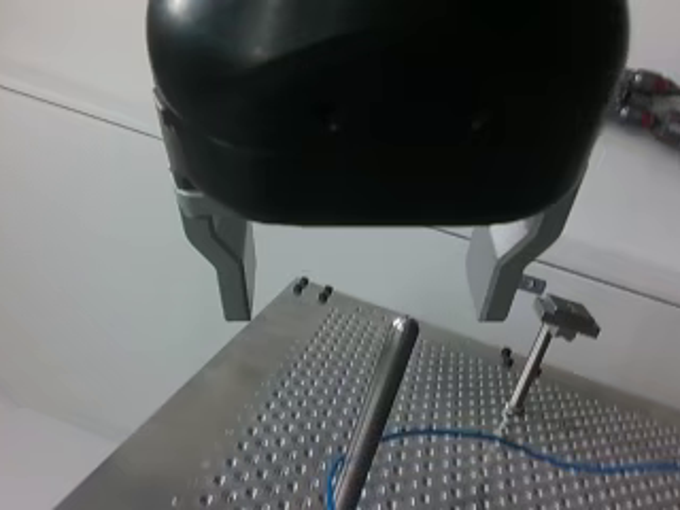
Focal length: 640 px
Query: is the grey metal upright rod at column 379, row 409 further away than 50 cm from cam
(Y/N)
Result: N.
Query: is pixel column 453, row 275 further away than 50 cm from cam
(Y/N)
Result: Y.
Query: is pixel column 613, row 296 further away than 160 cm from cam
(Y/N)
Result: N.
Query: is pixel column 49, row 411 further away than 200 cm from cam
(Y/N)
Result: N.
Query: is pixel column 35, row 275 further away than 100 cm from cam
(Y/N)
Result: Y.
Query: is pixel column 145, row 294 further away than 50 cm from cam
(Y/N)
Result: Y.
